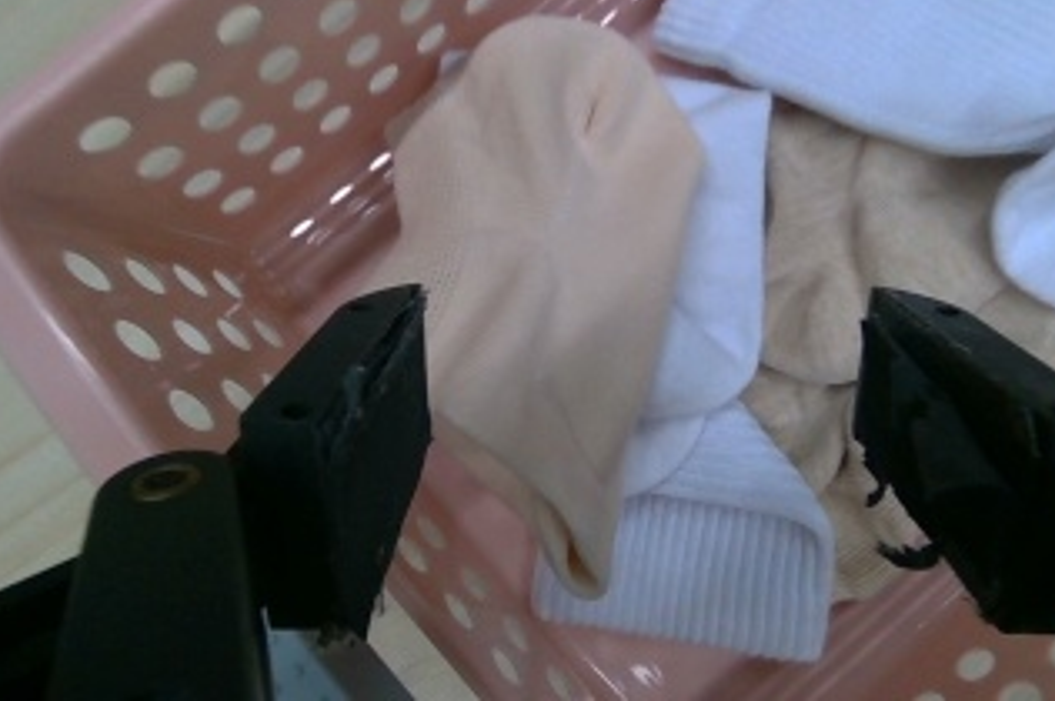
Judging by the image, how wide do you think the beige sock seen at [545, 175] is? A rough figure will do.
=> 0.06 metres
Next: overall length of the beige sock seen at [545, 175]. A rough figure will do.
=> 0.10 metres
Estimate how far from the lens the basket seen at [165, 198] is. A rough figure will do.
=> 0.15 metres
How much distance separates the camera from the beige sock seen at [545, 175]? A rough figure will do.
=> 0.16 metres
